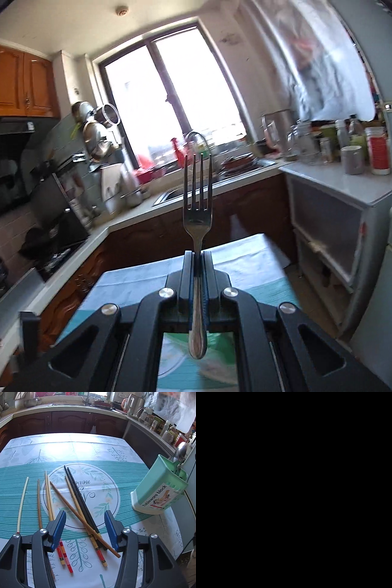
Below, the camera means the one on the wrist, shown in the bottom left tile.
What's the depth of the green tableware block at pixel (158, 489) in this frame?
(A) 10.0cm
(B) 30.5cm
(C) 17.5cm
C

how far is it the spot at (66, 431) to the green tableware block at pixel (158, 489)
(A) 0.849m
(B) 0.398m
A

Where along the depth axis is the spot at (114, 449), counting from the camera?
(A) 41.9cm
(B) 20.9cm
A

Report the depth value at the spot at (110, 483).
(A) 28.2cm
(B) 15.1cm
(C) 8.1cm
A

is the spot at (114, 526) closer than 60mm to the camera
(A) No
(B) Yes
A

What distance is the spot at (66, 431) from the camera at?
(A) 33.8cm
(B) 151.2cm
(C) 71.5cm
C

